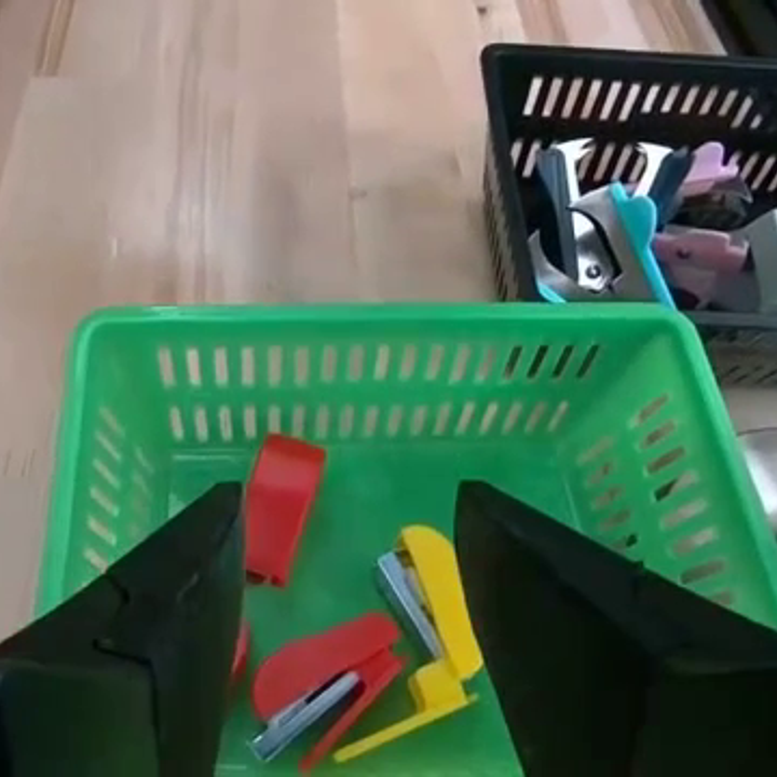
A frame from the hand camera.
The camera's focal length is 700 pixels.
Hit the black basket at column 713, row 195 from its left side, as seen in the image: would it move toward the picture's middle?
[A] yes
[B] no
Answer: B
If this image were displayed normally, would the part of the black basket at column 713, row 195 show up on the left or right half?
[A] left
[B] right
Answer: B
